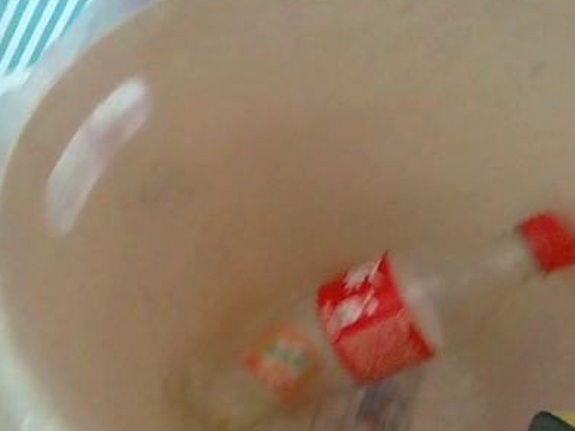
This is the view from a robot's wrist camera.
The cream bin at pixel (129, 167) has a depth from the camera of 28.9 cm.
The z-distance from the camera to the red-labelled bottle at pixel (379, 315) is 30.3 cm.
As the crow flies, the cream bin at pixel (129, 167) to the red-labelled bottle at pixel (379, 315) is 14.8 cm.
By my estimate, pixel (340, 90) is 33.0 cm from the camera.
The 3D distance between pixel (503, 248) and pixel (340, 90) comes to 12.0 cm.
In camera coordinates, pixel (188, 307) has a depth of 37.0 cm.
Pixel (432, 416) has a depth from the camera of 41.0 cm.
Pixel (24, 411) sits 16.2 cm from the camera.
